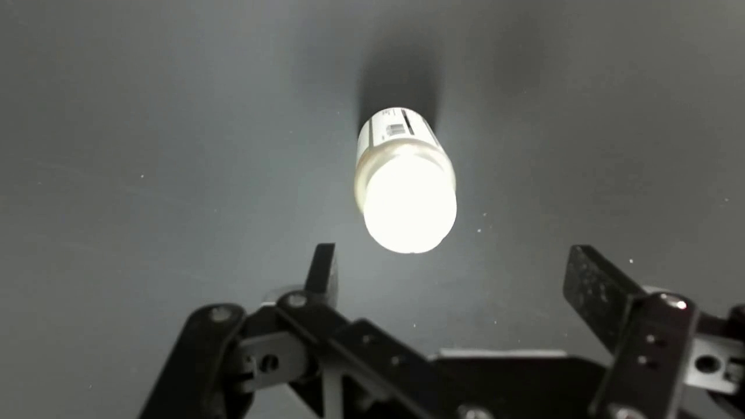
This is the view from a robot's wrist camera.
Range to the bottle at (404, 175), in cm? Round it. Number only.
18
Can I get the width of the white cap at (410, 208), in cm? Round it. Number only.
4
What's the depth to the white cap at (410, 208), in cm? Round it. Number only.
18
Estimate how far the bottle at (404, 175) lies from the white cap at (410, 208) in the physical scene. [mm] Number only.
15
